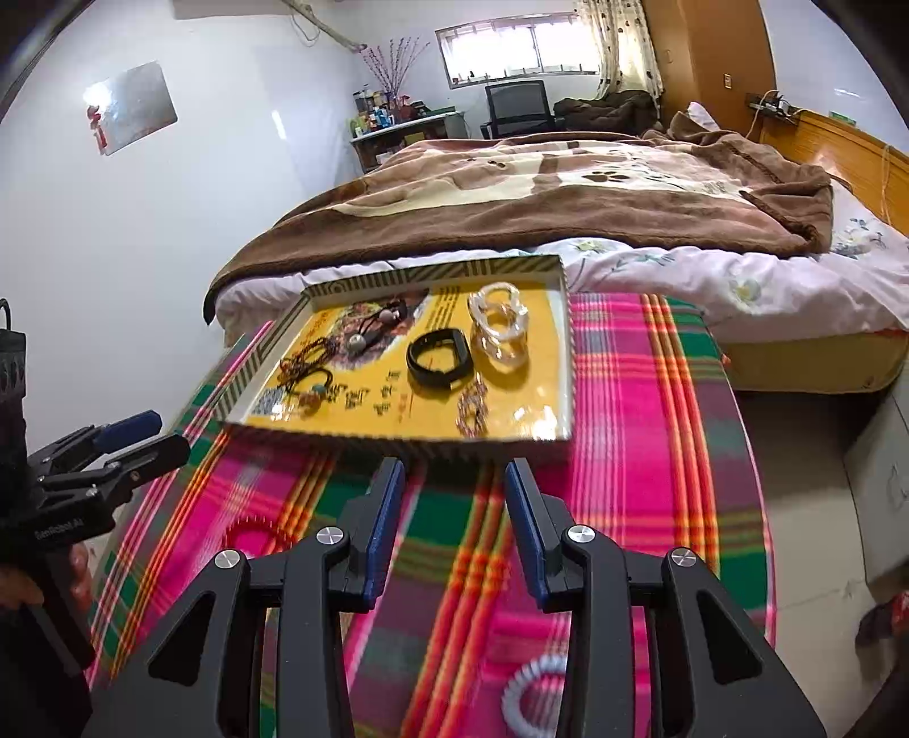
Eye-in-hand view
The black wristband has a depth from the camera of 277 millimeters.
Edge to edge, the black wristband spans 51 millimeters.
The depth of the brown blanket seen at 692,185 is 690 millimeters.
